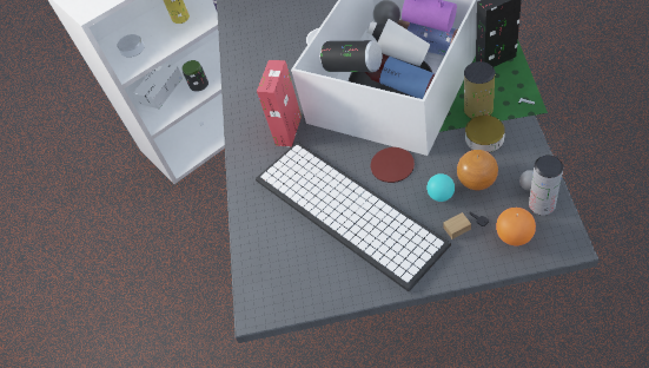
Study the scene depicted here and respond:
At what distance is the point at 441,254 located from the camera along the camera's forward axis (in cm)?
127.4

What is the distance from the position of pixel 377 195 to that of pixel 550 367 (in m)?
1.03

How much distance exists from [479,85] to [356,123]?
0.28 metres

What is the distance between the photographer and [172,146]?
2.82 meters

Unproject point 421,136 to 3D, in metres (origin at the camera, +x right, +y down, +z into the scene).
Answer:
(0.204, -0.101, 1.393)

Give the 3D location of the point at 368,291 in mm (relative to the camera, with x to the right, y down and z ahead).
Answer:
(83, 206, 1265)

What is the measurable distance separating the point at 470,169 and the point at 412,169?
0.485ft

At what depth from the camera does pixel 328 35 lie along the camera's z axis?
4.990 ft

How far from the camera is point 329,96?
56.27 inches

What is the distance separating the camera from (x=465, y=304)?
7.191ft

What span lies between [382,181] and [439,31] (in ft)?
1.35

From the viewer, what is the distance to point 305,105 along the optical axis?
1.50 metres

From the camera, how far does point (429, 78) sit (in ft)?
4.64

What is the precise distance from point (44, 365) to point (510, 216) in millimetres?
1787

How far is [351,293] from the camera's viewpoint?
127.0 cm

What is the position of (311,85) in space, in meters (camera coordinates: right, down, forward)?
(-0.027, -0.210, 1.428)

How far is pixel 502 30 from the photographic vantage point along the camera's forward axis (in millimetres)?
1480
